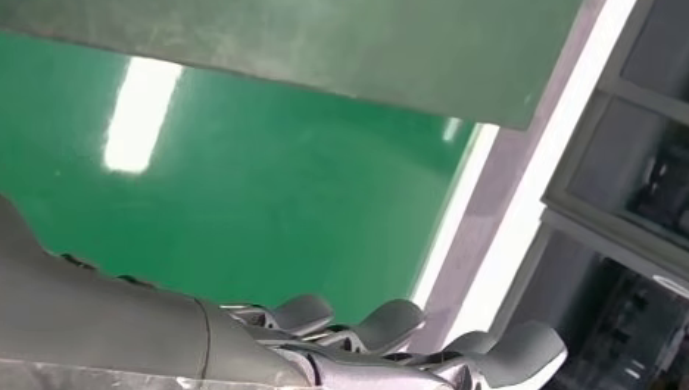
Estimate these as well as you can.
Measure the spot at pixel (664, 65) to the spot at pixel (242, 245), straight line. Measure in cm. Roughly is fine.
232
Which lies at the greater depth: the spot at pixel (570, 133) or the spot at pixel (420, 72)?
spot at pixel (570, 133)
Next: the spot at pixel (308, 280) or the spot at pixel (47, 27), which is closer to the camera?
spot at pixel (47, 27)
